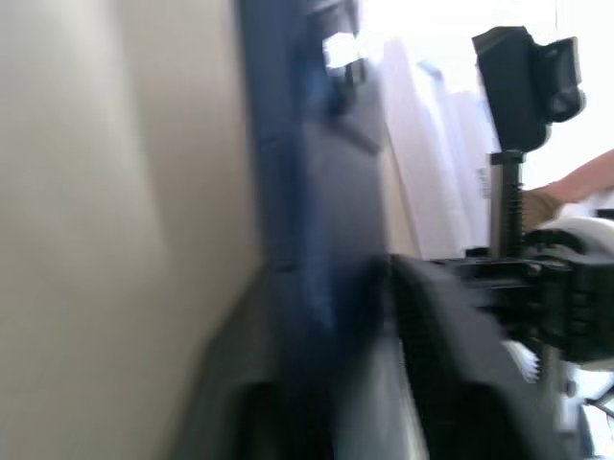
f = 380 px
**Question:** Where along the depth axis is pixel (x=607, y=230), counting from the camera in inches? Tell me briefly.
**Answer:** Looks like 5.6 in.

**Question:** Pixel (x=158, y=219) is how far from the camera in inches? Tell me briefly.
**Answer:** Pixel (x=158, y=219) sits about 3.5 in away.

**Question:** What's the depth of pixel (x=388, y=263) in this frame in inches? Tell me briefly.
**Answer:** Pixel (x=388, y=263) sits about 4.5 in away.

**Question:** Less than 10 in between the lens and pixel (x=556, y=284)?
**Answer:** Yes.

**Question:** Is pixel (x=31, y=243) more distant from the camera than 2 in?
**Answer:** Yes.

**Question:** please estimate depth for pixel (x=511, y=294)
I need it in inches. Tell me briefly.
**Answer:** Its depth is about 5.3 in.

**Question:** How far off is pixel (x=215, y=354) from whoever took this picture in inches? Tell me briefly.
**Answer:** Approximately 2.5 in.

